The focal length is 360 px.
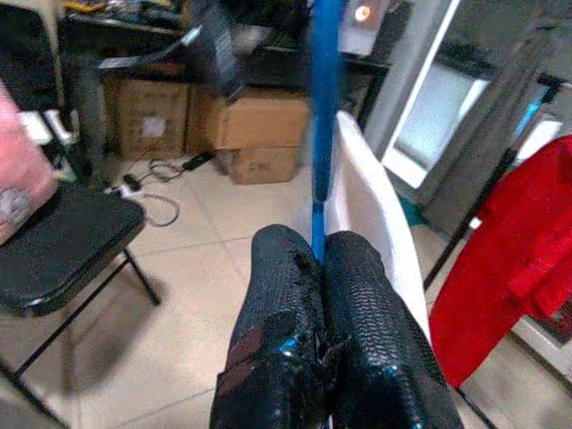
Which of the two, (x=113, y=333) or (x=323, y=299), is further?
(x=113, y=333)

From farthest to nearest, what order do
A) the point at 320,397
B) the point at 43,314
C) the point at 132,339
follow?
the point at 132,339 > the point at 43,314 > the point at 320,397

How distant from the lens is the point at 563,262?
655mm

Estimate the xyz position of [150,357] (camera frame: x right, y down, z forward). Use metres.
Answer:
(-0.355, 0.386, 0.949)

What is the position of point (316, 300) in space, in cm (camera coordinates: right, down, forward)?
(0.6, 1.7, 6.7)

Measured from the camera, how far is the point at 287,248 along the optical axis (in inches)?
3.14

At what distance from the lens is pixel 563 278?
650 millimetres

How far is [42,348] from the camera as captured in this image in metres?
0.84

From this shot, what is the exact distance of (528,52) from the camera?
51.44 inches

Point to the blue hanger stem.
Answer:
[323, 117]

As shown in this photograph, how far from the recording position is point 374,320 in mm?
61

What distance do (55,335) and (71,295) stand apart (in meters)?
0.25

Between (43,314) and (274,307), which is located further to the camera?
(43,314)

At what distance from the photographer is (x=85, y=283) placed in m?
0.75

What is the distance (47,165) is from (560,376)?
1604 mm

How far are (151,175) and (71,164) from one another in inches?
25.62

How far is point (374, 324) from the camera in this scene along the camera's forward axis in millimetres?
61

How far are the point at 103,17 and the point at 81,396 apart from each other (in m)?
1.04
